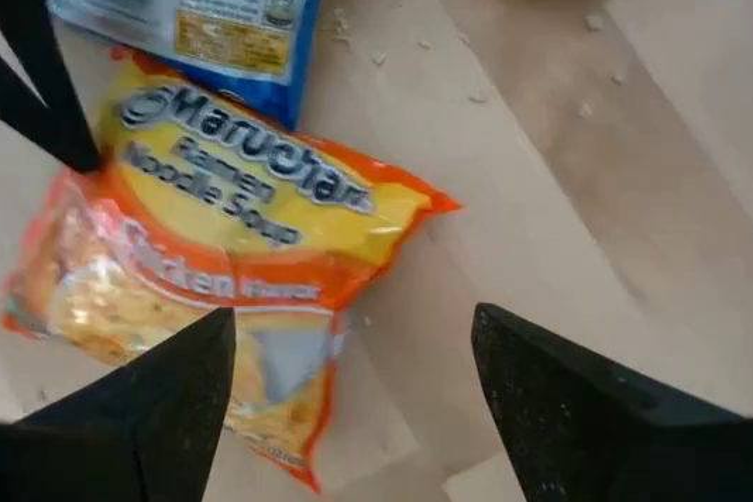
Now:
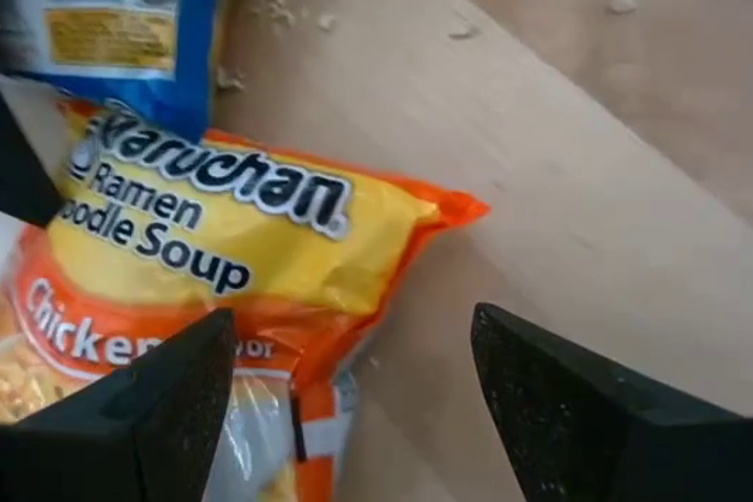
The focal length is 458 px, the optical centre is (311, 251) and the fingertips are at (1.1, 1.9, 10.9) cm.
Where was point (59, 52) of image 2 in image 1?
[183, 45]
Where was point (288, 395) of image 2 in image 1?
[328, 326]
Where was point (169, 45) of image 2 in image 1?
[284, 58]
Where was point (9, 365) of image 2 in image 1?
[105, 286]
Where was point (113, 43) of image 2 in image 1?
[236, 49]
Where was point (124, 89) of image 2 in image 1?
[239, 85]
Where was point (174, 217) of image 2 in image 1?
[254, 193]
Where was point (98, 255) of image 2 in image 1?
[188, 209]
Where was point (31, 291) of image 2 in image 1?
[122, 228]
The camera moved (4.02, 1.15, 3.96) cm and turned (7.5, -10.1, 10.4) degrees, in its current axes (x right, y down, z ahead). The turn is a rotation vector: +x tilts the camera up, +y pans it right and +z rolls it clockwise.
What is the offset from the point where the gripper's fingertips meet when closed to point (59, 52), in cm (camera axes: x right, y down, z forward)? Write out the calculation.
In image 1: (183, 45)
Lens distortion: small
Corrected for the turn = (183, 45) rotated by (-7.5, 10.1, -10.4) degrees = (243, 136)
Disparity in x = 243 - 59 = 184 px
Pixels from centre = 243 - 311 = -68 px
Depth = (focal length * move right - pixels from centre * move ahead) / disparity = (458 * 4.02 - (-68) * 3.96) / 184 = (1841.16 - (-269.28)) / 184 = 2110.44 / 184 = 11.5 cm
Right of the camera = (x - centre x) * depth / focal length = (59 - 311) * 11.5 / 458 = -6.3 cm
Down from the camera = (y - centre y) * depth / focal length = (52 - 251) * 11.5 / 458 = -5.0 cm
Offset = (right, down, depth) - fingertips = (-6.3, -5.0, 11.5) - (1.1, 1.9, 10.9) = (-7.4, -6.9, 0.6) cm
Between the fingers? no
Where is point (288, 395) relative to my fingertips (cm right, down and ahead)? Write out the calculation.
In image 1: (328, 326)
Lens distortion: small
Corrected for the turn = (328, 326) rotated by (-7.5, 10.1, -10.4) degrees = (432, 380)
Disparity in x = 432 - 288 = 144 px
Pixels from centre = 432 - 311 = 121 px
Depth = (focal length * move right - pixels from centre * move ahead) / disparity = (458 * 4.02 - 121 * 3.96) / 144 = (1841.16 - 479.16) / 144 = 1362 / 144 = 9.5 cm
Right of the camera = (x - centre x) * depth / focal length = (288 - 311) * 9.5 / 458 = -0.5 cm
Down from the camera = (y - centre y) * depth / focal length = (395 - 251) * 9.5 / 458 = 3.0 cm
Offset = (right, down, depth) - fingertips = (-0.5, 3.0, 9.5) - (1.1, 1.9, 10.9) = (-1.6, 1.1, -1.4) cm
Between the fingers? yes
